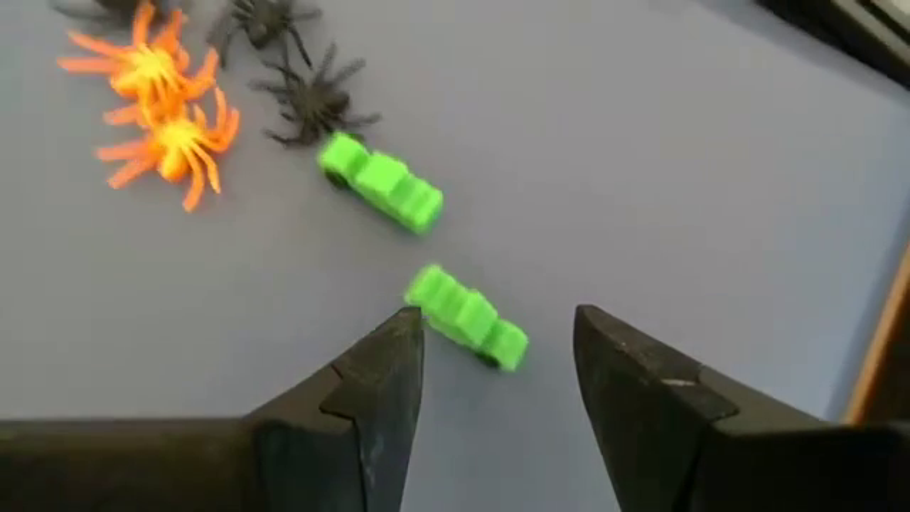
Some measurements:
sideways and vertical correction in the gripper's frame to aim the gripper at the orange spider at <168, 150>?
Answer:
0.085 meters left, 0.039 meters up.
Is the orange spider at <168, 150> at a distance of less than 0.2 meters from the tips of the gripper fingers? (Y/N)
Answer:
Y.
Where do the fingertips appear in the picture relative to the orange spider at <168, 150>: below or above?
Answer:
Below.
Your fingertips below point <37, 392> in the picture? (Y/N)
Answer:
N.
